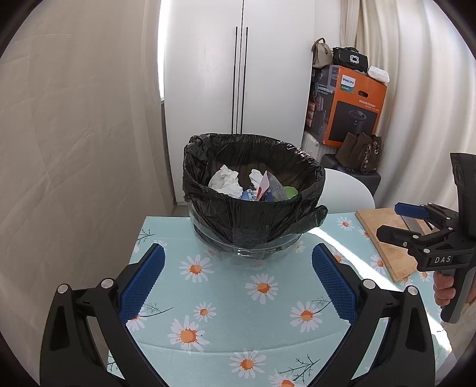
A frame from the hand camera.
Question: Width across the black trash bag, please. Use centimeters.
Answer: Approximately 18.9 centimeters.

